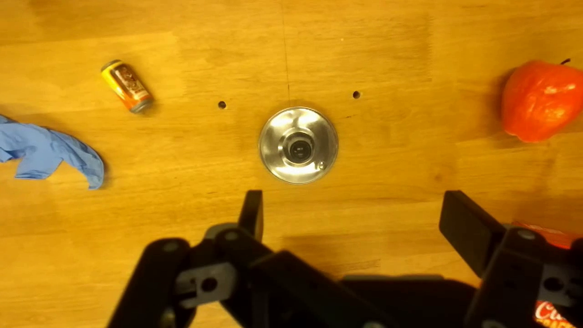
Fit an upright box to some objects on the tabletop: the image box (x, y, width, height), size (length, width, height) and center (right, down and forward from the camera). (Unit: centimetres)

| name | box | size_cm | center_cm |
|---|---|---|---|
| yellow orange battery | [101, 60, 52, 53] | [5.8, 2.7, 2.6] | [-18.0, -8.7, 37.6] |
| round silver metal object | [259, 107, 79, 77] | [9.0, 9.0, 2.4] | [0.9, -2.2, 39.8] |

